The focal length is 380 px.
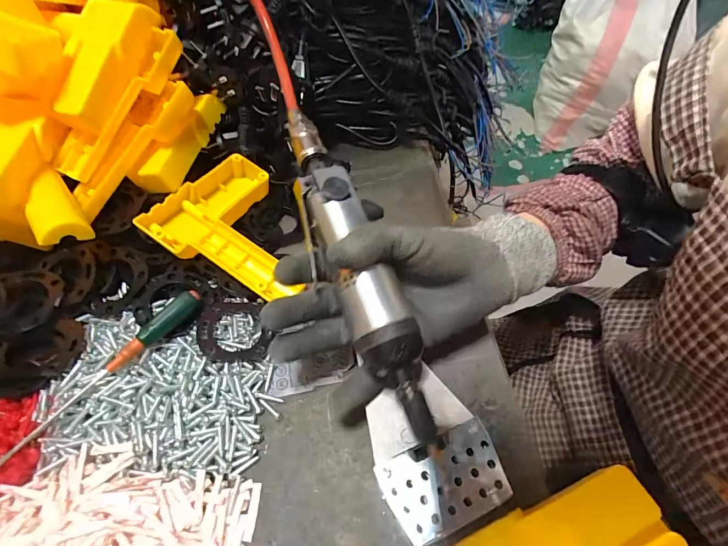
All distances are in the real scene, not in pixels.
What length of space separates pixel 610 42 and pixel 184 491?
161.6 cm

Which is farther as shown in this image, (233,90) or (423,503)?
(233,90)

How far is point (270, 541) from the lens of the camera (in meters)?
0.233

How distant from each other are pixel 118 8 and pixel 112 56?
0.045 meters

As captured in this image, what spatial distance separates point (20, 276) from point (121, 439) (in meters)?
0.166

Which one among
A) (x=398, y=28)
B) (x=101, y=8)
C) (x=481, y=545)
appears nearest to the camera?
(x=481, y=545)

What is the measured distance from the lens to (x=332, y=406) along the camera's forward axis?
241 millimetres

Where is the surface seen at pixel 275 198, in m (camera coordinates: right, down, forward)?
(-0.090, -0.075, 0.386)

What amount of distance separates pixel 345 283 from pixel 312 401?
0.102 m

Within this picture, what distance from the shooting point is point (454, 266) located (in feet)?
0.800

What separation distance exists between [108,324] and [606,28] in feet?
5.163

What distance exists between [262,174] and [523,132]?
151.2 centimetres

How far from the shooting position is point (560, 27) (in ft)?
4.240

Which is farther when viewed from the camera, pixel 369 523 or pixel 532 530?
pixel 369 523

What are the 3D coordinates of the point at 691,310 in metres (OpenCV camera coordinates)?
(0.187, 0.021, 0.218)

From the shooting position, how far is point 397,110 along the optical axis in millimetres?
415

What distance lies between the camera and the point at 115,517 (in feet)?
0.728

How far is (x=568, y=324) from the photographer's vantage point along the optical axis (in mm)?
432

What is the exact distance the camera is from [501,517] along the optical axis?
0.193 m

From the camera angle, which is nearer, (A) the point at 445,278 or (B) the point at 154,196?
(A) the point at 445,278

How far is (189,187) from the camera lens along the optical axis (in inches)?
13.51

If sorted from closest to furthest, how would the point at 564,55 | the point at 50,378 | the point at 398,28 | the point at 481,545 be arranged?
the point at 481,545 < the point at 50,378 < the point at 398,28 < the point at 564,55

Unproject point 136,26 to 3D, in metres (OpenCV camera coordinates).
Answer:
(-0.186, -0.202, 0.312)
